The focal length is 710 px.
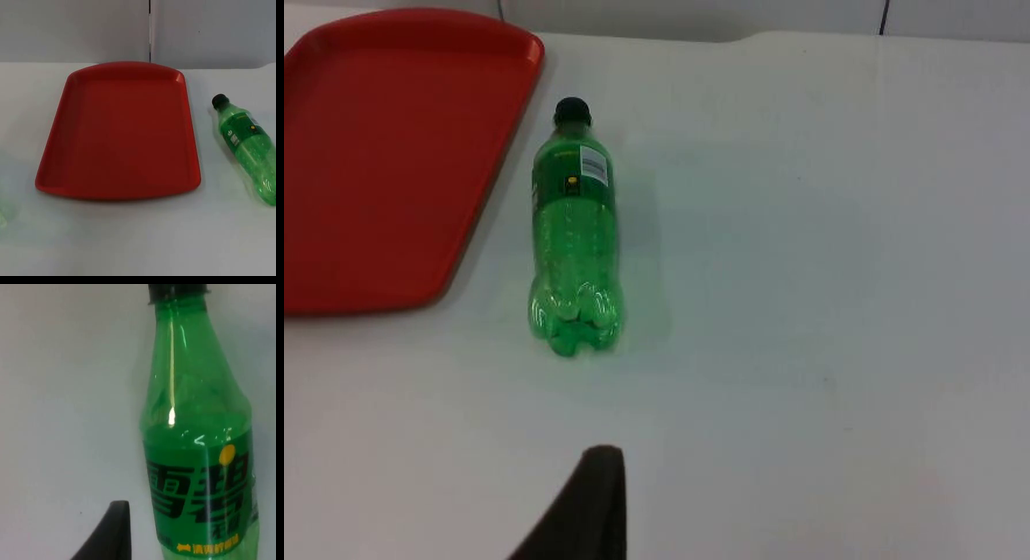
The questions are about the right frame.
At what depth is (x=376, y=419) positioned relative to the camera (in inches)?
17.76

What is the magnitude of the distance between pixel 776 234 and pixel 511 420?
24.0 centimetres

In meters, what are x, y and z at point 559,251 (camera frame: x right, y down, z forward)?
(-0.064, -0.033, 0.472)

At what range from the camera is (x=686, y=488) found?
16.17 inches

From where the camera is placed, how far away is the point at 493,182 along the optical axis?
0.594 meters

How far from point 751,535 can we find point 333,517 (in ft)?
0.780

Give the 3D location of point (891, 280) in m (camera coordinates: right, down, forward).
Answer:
(0.167, -0.014, 0.506)

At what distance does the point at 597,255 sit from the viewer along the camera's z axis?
476 millimetres

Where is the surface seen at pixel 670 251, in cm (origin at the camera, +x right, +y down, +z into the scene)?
(1.1, -3.7, 53.5)

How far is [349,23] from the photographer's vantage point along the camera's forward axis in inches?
28.53

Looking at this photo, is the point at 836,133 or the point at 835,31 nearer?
the point at 836,133

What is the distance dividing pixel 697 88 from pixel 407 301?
1.104 ft

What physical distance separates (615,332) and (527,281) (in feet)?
0.284

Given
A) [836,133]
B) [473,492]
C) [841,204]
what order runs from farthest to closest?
[836,133] → [841,204] → [473,492]

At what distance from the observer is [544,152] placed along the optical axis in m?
0.532

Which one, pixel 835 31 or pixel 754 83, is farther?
pixel 835 31

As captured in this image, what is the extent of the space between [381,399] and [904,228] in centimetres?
39.0

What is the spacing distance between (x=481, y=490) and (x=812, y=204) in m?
0.326

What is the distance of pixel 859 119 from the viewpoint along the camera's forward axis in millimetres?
628

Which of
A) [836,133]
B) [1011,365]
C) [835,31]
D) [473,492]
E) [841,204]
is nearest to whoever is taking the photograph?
[473,492]

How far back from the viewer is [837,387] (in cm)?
45.1

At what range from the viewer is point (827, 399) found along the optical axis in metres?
0.445

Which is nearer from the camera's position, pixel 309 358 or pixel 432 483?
pixel 432 483
